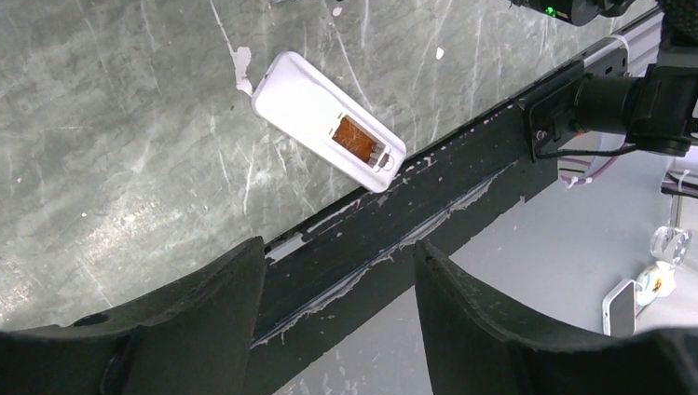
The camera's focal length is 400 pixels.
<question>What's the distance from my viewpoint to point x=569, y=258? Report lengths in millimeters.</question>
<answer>567 millimeters</answer>
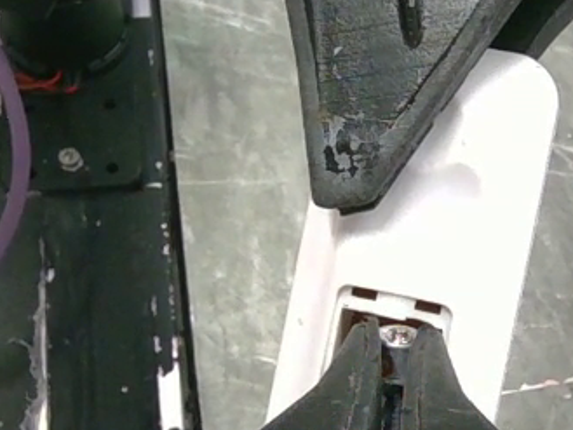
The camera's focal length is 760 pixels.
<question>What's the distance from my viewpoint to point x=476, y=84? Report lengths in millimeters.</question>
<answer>156 millimeters</answer>
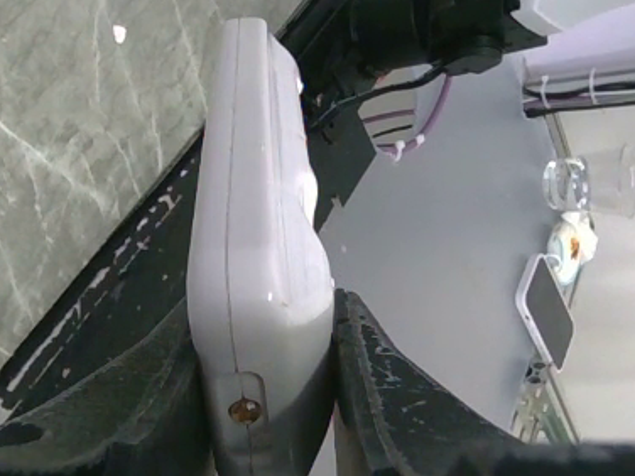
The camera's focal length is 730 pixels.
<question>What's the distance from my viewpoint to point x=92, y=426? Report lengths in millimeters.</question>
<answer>80 millimeters</answer>
